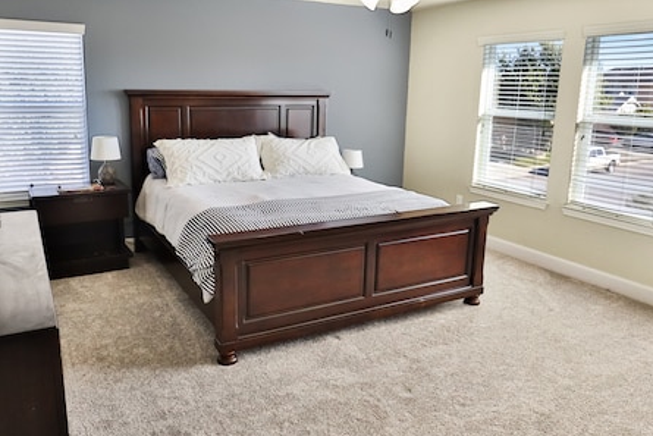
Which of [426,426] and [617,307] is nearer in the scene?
[426,426]

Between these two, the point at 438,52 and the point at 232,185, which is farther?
the point at 438,52

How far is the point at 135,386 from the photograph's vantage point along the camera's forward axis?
2579 millimetres

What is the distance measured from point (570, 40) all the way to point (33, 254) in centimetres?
409

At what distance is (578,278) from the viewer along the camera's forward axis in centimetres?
439

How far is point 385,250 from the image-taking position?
3.32m

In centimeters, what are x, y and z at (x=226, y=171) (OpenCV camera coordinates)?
(-82, -39, 423)

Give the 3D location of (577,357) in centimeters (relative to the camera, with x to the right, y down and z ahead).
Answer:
(139, 78, 312)

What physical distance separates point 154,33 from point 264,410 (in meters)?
3.32

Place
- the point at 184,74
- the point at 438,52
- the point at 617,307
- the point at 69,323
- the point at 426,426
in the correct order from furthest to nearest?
the point at 438,52
the point at 184,74
the point at 617,307
the point at 69,323
the point at 426,426

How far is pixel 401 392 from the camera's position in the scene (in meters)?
2.67

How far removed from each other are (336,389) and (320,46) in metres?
3.59

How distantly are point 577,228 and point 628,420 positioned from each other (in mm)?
2116

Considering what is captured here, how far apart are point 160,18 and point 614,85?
362 cm

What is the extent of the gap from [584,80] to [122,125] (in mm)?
3756

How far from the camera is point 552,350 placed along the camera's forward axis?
319 cm

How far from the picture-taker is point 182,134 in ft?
15.0

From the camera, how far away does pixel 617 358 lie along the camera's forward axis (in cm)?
312

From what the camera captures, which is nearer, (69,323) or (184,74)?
(69,323)

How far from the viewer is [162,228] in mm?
3796

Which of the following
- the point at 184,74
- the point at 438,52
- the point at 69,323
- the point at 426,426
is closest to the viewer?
the point at 426,426

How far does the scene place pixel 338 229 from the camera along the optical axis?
305 cm

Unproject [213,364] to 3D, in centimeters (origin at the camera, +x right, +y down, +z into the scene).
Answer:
(-62, 79, 283)
